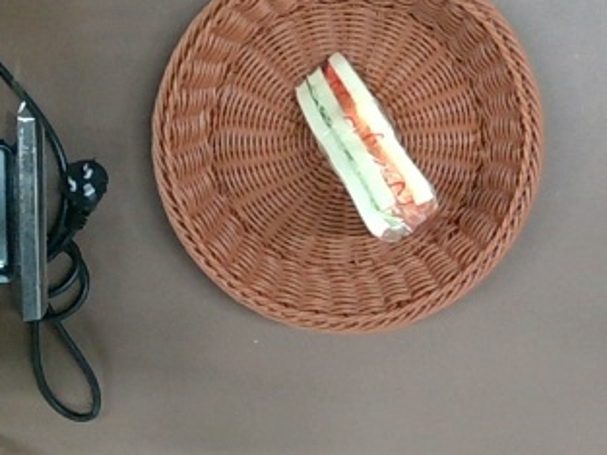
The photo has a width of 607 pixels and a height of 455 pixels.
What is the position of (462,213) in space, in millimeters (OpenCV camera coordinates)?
(128, -11, 602)

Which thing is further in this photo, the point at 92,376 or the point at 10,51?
the point at 92,376

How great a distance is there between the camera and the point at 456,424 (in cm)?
66.5

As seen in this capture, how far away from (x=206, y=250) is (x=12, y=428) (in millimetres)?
256

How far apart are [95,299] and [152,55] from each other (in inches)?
8.26

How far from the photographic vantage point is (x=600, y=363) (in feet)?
2.133

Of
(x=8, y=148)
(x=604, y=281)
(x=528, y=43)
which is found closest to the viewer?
(x=8, y=148)

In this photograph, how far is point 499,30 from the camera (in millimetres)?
536

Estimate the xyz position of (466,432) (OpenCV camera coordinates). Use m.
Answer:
(0.145, 0.182, 0.666)

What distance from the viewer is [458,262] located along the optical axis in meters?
0.587

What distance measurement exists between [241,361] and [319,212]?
0.493 feet

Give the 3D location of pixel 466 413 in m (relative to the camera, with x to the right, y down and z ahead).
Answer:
(0.144, 0.164, 0.662)

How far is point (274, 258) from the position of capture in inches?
24.14

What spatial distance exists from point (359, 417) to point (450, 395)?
0.269 ft

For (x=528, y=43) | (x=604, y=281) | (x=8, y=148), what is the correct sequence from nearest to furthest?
1. (x=8, y=148)
2. (x=528, y=43)
3. (x=604, y=281)

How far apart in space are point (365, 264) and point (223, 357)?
5.90 inches

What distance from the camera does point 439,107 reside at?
0.588m

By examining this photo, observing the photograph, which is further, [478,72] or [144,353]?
[144,353]

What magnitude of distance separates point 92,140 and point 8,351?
19.9 cm

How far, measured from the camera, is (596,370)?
0.652m

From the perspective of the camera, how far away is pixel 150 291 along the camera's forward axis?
25.21 inches

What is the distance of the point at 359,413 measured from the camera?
664 millimetres
